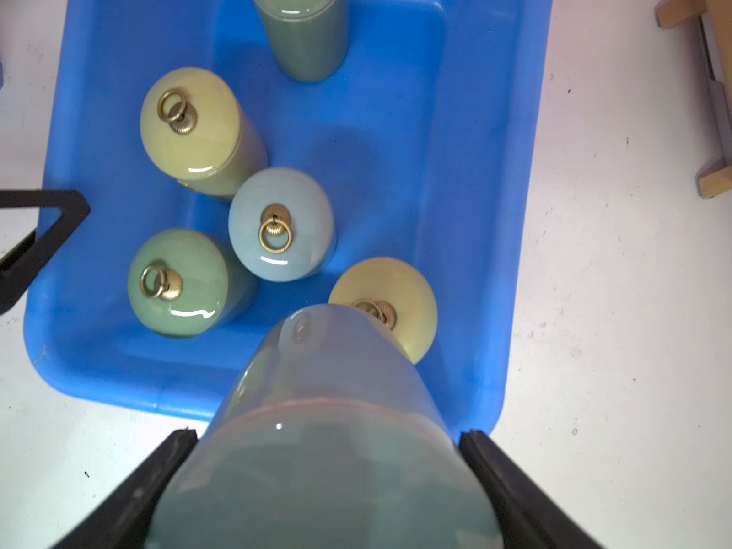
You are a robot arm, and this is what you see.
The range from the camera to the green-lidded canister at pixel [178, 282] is 21.6 cm.
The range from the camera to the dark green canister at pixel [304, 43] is 26.6 cm.
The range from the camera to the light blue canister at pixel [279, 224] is 21.4 cm.
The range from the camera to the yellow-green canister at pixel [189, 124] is 21.8 cm.
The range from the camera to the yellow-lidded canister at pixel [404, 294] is 21.9 cm.
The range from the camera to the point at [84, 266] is 20.3 cm.
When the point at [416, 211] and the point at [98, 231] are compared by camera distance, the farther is the point at [416, 211].
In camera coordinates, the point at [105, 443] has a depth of 30.2 cm.
